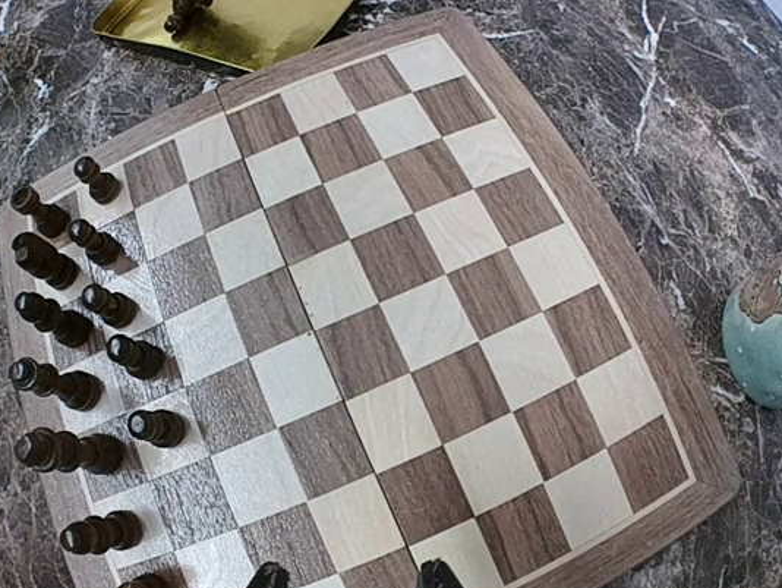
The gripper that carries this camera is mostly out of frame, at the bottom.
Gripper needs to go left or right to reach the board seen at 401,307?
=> The side of the gripper that the board seen at 401,307 is on is the right.
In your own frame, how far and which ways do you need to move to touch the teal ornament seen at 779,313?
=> Relative to the gripper's fingertips, the teal ornament seen at 779,313 is positioned 18.7 centimetres right, 2.3 centimetres up and 9.0 centimetres forward.
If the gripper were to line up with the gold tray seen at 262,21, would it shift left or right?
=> In this image, the gold tray seen at 262,21 sits on the gripper's left.
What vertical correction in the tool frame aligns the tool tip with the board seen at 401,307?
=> The TCP, moving up or down in the tool frame to center on the board seen at 401,307, needs to go 0.9 centimetres up.
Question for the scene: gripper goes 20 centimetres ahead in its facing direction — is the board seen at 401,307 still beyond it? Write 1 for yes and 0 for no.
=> 0
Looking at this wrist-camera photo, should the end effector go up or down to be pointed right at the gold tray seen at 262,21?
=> Aiming the end effector at the gold tray seen at 262,21 requires, in the camera image, a move up.
